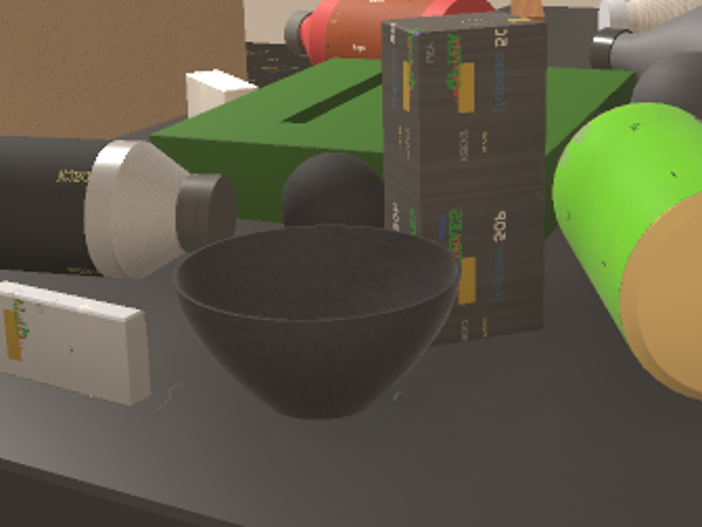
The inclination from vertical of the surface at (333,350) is 21 deg.
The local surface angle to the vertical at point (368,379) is 36 deg.
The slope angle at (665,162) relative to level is 21 deg.
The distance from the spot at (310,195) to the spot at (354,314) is 9 centimetres.
